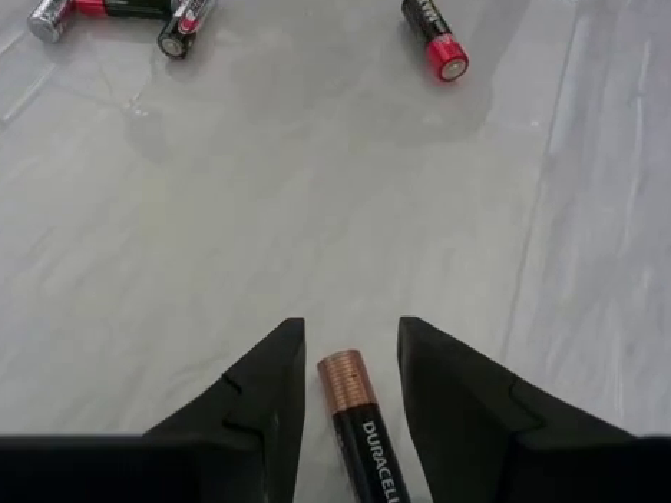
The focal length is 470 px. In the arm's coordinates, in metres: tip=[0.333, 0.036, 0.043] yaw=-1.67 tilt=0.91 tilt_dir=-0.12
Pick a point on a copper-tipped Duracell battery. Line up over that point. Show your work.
Copper-tipped Duracell battery: at (349, 413)
Going straight down, the gripper lands at: (338, 377)
Error right in the picture ≈ 0.003 m
Error up in the picture ≈ -0.010 m
Picture right, in the arm's axes = (cos(yaw), sin(yaw)) = (cos(-1.67), sin(-1.67)) = (-0.099, -0.995)
Picture up, in the arm's axes = (-sin(yaw), cos(yaw)) = (0.995, -0.099)
Move = error right × picture right + error up × picture up = 0.003 × (-0.099, -0.995) + (-0.010) × (0.995, -0.099) = (-0.010, -0.002) m
Goal = tip + move = (0.333, 0.036) + (-0.010, -0.002) = (0.323, 0.034) m
Distance to move = √((-0.010)² + (-0.002)²) = 0.010 m
Lined up to begin with (within 0.02 m)? 0.010 < 0.02, so yes
